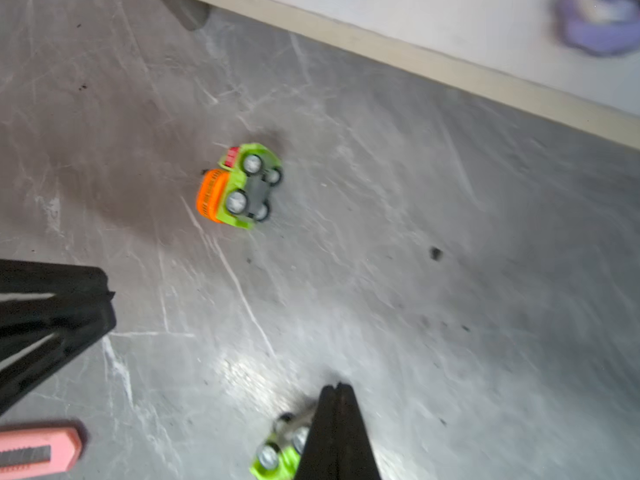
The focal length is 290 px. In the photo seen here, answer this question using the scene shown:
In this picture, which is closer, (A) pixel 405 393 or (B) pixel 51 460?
(A) pixel 405 393

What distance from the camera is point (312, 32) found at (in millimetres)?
135

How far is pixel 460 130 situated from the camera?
0.166 m

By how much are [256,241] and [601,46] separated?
0.585 feet

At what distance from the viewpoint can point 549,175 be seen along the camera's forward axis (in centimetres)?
15.2

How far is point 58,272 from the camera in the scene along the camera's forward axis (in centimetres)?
11.4

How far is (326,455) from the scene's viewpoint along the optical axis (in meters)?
0.067

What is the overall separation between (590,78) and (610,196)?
0.272 feet

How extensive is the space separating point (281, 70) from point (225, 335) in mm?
169

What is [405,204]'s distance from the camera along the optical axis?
171 mm

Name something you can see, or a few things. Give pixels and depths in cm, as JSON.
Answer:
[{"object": "orange-and-green car", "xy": [240, 185], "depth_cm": 16.9}, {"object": "green-and-pink car", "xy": [277, 458], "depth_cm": 14.9}]

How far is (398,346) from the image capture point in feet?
0.544

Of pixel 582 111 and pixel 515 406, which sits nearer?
pixel 582 111

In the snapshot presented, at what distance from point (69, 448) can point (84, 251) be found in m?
0.123

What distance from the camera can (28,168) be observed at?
9.84 inches

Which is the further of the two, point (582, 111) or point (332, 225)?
point (332, 225)

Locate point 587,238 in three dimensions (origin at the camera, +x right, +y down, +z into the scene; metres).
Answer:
(0.141, -0.001, 0.146)

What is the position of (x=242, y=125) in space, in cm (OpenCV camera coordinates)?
(-5.3, -7.4, 20.4)
